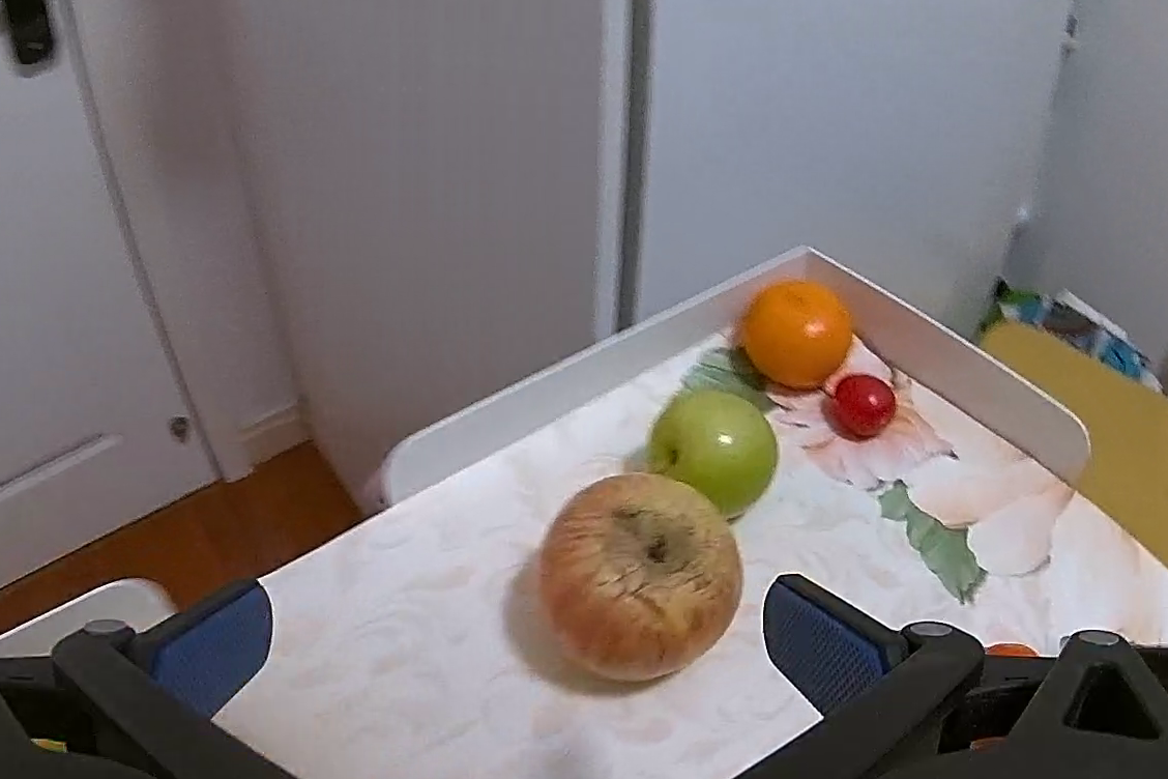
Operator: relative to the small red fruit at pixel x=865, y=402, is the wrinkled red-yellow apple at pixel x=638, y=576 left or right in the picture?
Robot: left
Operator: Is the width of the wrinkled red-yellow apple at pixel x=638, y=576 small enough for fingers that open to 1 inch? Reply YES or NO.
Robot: NO
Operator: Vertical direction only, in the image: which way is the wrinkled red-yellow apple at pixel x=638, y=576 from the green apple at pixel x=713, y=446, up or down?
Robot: down
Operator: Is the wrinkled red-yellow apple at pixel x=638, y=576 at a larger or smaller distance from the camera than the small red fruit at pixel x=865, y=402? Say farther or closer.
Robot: closer
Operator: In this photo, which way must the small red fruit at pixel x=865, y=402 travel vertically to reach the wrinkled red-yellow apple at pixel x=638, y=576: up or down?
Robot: down
